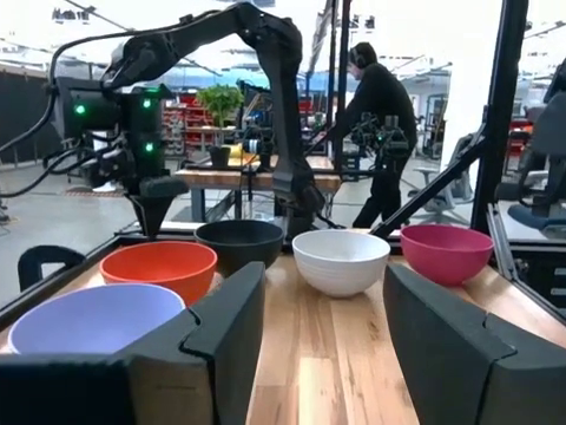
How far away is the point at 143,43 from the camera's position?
496 millimetres

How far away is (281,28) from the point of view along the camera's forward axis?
2.004 feet

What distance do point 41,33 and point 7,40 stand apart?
0.37 meters

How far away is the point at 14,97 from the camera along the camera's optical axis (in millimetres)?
4527

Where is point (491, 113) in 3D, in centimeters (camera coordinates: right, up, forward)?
(39.0, 18.5, 69.9)

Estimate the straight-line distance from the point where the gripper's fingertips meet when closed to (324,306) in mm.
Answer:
461

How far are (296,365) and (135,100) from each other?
38.2cm

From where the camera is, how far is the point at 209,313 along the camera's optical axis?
0.07m

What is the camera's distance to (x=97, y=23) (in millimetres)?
4746

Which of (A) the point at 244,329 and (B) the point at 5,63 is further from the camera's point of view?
(B) the point at 5,63

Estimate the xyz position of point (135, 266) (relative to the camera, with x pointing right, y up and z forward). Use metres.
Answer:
(-0.214, -0.078, 0.559)

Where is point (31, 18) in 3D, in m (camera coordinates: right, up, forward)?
(-2.995, 2.311, 4.628)

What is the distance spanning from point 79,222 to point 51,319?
4.11m

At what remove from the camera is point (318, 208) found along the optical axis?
777 mm

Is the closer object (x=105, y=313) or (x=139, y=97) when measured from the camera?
(x=105, y=313)

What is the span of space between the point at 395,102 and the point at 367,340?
1.74m

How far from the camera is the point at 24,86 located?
464.0 centimetres

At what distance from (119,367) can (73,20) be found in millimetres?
5831

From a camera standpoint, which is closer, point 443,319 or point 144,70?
point 443,319

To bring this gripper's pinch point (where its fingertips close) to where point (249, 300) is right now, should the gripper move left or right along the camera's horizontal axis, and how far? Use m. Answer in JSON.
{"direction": "left", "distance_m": 0.021}

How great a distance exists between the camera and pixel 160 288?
1.294 feet

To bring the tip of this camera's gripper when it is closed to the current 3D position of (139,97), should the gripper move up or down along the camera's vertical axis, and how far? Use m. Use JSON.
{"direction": "up", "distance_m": 0.169}

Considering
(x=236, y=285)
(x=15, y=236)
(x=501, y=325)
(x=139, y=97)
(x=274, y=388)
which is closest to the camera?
(x=501, y=325)

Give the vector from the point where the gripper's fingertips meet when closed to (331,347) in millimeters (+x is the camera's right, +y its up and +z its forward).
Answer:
(45, -142, 345)

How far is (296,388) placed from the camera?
385 millimetres

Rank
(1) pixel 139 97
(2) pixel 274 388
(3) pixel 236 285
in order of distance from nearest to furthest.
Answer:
1. (3) pixel 236 285
2. (2) pixel 274 388
3. (1) pixel 139 97

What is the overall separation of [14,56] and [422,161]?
510.3 centimetres
